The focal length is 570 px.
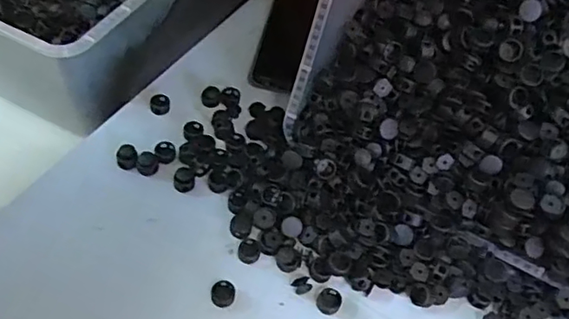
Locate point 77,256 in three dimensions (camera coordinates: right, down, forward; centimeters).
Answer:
(-15.1, 7.1, 41.6)

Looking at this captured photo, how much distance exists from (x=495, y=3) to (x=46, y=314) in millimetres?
389

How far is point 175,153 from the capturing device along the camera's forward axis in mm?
473

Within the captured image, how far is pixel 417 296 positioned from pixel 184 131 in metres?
0.233

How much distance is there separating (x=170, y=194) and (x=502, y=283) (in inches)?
10.34

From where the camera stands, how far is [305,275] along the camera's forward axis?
42.2 centimetres

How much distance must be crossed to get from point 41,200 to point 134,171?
7.2 centimetres

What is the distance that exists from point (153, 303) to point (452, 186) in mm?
235

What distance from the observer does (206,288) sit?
0.412m

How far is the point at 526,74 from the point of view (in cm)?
41.2

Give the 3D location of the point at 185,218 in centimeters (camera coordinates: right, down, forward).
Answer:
(-7.7, 4.6, 44.4)

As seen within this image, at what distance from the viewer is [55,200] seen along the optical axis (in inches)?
17.20

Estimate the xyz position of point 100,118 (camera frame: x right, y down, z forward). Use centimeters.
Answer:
(-16.2, -3.6, 50.0)

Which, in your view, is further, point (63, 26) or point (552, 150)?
point (63, 26)

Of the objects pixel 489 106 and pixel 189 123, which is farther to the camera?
pixel 189 123

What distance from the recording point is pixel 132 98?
0.509m

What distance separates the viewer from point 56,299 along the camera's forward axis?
39.3 cm

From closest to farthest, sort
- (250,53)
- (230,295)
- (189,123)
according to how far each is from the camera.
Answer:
(230,295) < (189,123) < (250,53)

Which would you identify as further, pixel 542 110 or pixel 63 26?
pixel 63 26

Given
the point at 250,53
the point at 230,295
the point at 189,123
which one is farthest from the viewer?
the point at 250,53

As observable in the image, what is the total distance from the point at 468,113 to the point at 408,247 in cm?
10.9

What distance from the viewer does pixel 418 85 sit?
43.7cm

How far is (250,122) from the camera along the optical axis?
504 mm
